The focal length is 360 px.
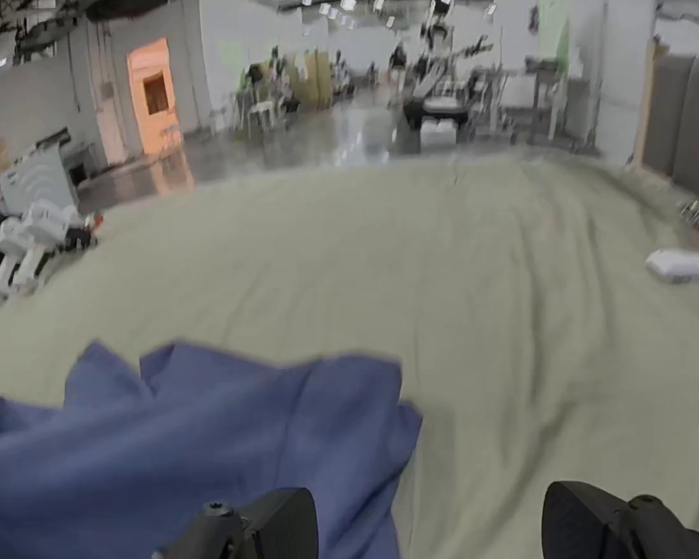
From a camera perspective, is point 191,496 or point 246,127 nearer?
point 191,496

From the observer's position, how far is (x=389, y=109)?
17.717 ft

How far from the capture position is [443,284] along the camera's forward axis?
387 millimetres

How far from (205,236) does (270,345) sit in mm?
372

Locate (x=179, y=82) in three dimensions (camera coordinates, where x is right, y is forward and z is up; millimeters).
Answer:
(-3419, 5944, 3760)

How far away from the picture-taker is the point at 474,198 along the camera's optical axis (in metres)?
0.599

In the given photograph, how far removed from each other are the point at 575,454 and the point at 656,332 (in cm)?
18.2

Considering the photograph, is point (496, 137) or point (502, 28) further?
point (502, 28)

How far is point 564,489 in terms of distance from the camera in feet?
0.255

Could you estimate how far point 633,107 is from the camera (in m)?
1.807

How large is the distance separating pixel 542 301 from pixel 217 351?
1.099 feet

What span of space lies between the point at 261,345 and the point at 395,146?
10.816 feet

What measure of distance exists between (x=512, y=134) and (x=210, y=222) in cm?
350.2

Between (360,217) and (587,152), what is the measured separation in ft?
10.316

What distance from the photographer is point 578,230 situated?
0.451m

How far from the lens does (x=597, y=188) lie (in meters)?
0.589

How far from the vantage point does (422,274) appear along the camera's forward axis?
16.20 inches

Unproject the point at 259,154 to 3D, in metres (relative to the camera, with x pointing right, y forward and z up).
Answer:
(-1.073, 4.004, 1.430)

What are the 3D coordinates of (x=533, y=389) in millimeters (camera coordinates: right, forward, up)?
(142, 245, -85)

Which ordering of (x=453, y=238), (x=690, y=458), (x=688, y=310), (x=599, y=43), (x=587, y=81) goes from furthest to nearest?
(x=587, y=81) > (x=599, y=43) > (x=453, y=238) > (x=688, y=310) > (x=690, y=458)

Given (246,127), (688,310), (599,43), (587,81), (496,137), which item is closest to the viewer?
(688,310)

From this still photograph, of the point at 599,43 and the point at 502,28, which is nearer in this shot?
the point at 599,43

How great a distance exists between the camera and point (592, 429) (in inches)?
7.92
